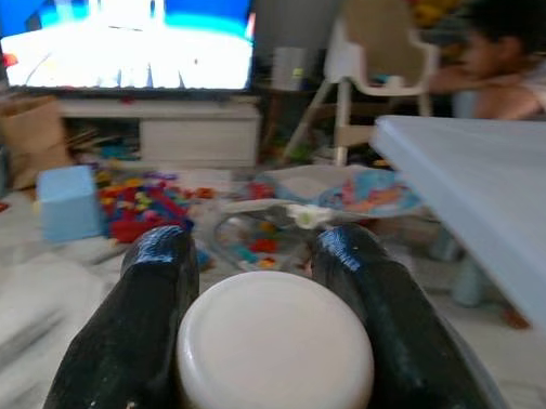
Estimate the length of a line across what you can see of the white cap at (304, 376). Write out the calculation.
True size ≈ 2.7 cm
Endpoints: (179, 376), (373, 376)
Size in the image = 373 - 179 = 194 px
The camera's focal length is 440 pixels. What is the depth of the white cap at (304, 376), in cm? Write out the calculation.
Distance from the camera = focal length × true size / size in the image = 440 × 2.7 / 194 = 6.1 cm
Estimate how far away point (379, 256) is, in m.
0.08
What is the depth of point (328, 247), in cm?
9.0
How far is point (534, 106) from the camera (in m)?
1.03
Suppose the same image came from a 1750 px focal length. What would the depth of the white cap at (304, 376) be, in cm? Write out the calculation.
Distance from the camera = focal length × true size / size in the image = 1750 × 2.7 / 194 = 24.4 cm
